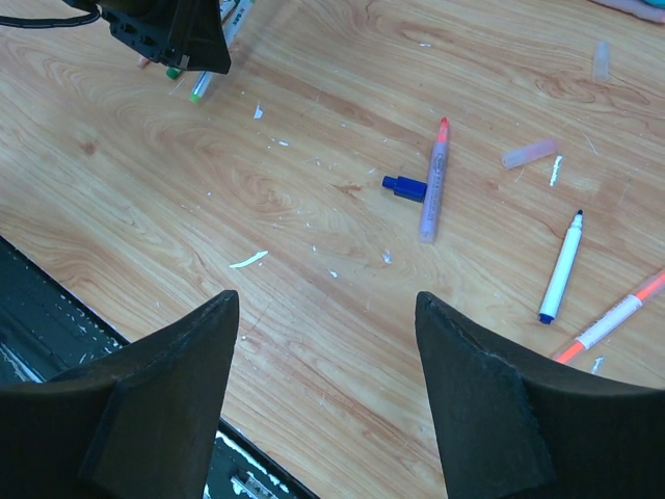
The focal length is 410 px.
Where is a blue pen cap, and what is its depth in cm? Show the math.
Pixel: (411, 189)
Edge pixels: (383, 181), (424, 193)
Apparent size = sqrt((424 - 383)^2 + (193 - 181)^2) = 43 px
Physical size ≈ 3.4 cm
Depth = focal length * physical size / apparent size = 410 * 3.4 / 43 = 32.4 cm
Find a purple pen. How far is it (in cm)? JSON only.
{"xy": [440, 151], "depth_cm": 31.6}
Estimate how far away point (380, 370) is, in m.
0.291
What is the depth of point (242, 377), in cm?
30.8
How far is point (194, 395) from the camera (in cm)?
10.0
